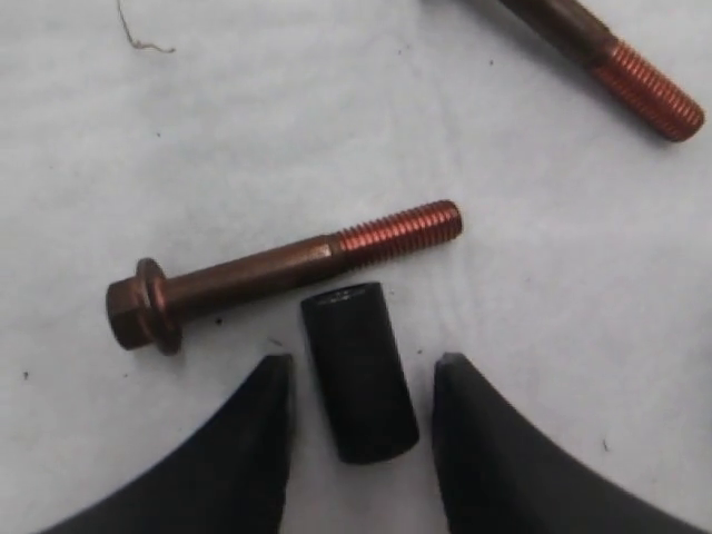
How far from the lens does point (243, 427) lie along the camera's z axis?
0.083 m

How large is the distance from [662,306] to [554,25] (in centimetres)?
6.9

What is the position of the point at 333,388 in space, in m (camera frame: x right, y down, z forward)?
(-0.006, 0.030, 0.111)

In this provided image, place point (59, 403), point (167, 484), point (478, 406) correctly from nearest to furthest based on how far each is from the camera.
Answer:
point (167, 484) → point (478, 406) → point (59, 403)

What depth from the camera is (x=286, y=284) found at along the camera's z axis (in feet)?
0.376

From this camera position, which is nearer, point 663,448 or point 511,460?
point 511,460

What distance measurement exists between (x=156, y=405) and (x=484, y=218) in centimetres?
8.5

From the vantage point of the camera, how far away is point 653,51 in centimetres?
12.7

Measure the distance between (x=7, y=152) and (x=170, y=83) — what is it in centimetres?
3.8

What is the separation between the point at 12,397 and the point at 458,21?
12.9 cm

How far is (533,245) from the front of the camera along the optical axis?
12.6cm

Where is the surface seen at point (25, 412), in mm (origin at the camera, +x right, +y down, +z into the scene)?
(-74, 37, 120)

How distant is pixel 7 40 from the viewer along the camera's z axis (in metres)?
0.118

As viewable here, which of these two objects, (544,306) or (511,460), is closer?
(511,460)

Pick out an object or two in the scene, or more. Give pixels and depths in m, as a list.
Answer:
- black sleeve [358,373]: 0.109 m
- loose bolt [279,274]: 0.114 m

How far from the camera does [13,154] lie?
0.119 meters

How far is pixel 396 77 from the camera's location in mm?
123

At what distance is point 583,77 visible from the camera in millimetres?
125
